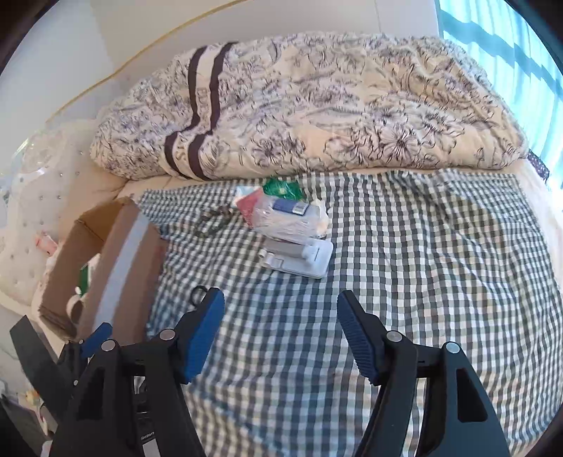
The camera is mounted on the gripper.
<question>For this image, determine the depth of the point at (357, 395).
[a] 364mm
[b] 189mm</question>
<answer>[b] 189mm</answer>
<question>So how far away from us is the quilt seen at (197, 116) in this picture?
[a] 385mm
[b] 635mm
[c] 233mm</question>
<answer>[b] 635mm</answer>
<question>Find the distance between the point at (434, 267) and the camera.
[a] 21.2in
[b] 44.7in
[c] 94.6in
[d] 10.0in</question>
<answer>[d] 10.0in</answer>
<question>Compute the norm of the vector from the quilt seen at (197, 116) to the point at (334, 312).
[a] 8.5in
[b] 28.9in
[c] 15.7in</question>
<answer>[b] 28.9in</answer>
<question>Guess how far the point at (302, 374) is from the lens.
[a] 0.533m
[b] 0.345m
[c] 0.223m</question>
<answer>[c] 0.223m</answer>
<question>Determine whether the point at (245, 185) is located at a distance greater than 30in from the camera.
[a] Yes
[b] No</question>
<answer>[b] No</answer>
